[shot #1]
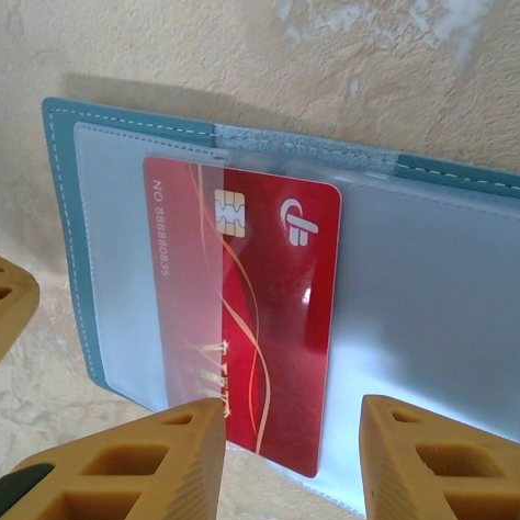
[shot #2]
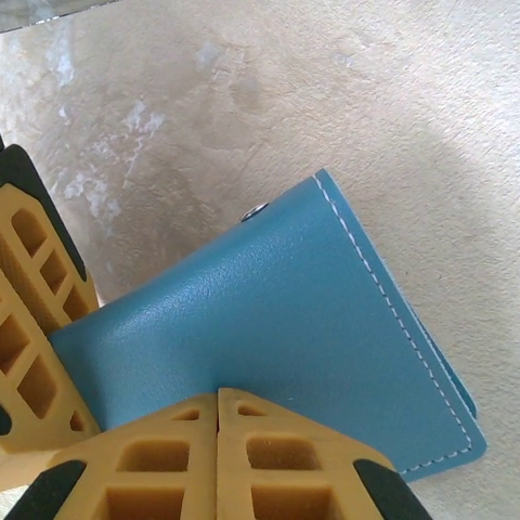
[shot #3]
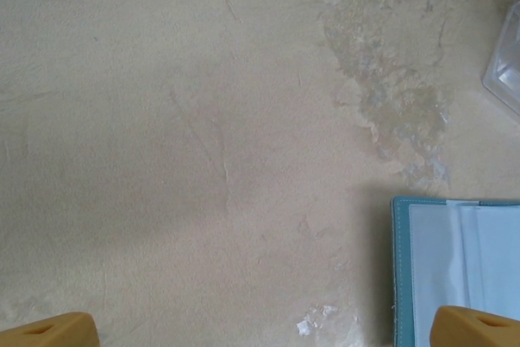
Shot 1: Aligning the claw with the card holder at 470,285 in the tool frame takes 3.6cm right and 2.8cm up.
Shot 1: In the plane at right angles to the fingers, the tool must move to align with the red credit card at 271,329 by 0.6cm left and 0.7cm up.
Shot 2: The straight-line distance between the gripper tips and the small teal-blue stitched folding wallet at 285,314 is 2.9cm.
